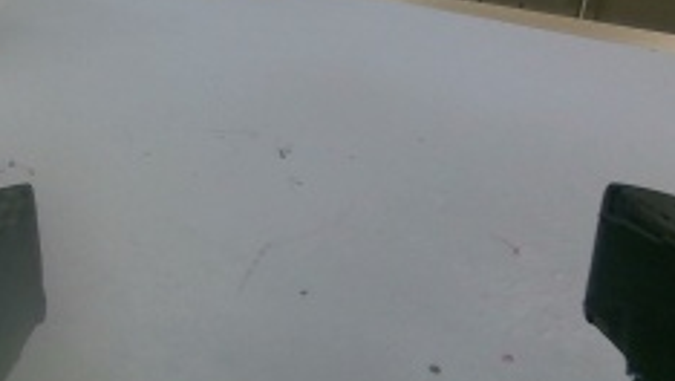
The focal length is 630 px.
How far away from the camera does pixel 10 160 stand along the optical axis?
25.7 cm

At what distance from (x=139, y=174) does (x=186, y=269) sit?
6.4 cm

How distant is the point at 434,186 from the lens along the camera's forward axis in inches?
10.18

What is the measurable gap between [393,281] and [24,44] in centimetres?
28.9

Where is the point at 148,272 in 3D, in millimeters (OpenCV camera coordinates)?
(-64, 28, 206)

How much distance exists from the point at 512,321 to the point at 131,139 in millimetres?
177

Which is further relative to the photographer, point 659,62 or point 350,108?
point 659,62

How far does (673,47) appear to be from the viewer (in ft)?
1.48

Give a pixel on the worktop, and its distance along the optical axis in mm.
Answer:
(298, 183), 255 mm

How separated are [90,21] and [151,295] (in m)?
0.27

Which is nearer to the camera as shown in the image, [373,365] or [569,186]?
[373,365]

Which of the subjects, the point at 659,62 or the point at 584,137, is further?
the point at 659,62

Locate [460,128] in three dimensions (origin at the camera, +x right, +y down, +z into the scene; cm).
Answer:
(5.6, -2.9, 30.0)

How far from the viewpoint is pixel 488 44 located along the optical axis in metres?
0.39

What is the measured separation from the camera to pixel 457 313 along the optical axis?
0.20m

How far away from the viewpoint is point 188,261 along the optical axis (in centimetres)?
21.2

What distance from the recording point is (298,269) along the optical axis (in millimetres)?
212

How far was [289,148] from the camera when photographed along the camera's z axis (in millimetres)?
277
